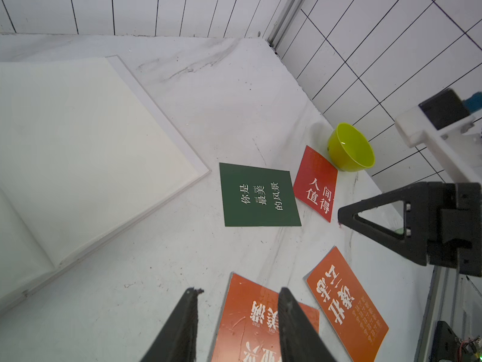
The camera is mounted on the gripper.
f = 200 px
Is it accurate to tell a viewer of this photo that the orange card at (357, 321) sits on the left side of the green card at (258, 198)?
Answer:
no
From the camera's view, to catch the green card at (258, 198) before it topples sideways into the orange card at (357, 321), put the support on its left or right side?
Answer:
right
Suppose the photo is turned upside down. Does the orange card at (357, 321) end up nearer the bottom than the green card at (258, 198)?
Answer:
no
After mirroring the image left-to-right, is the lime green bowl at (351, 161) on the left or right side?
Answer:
left
